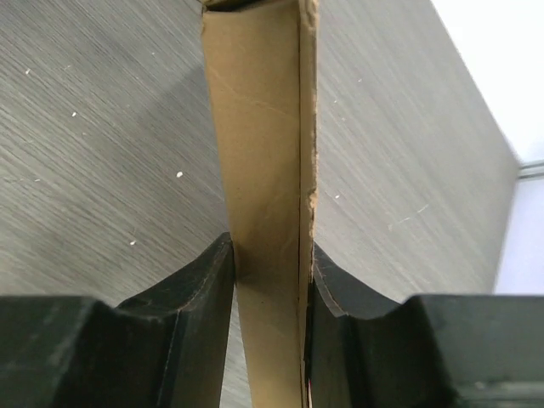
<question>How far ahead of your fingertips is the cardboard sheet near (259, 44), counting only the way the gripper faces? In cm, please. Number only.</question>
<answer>2.3</answer>
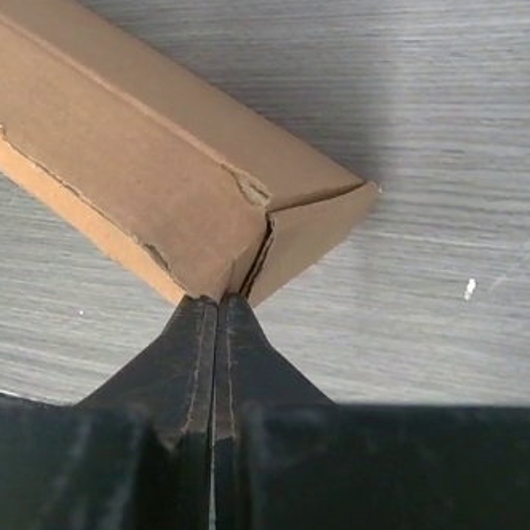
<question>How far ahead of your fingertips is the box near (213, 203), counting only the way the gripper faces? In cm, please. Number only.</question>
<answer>1.2</answer>
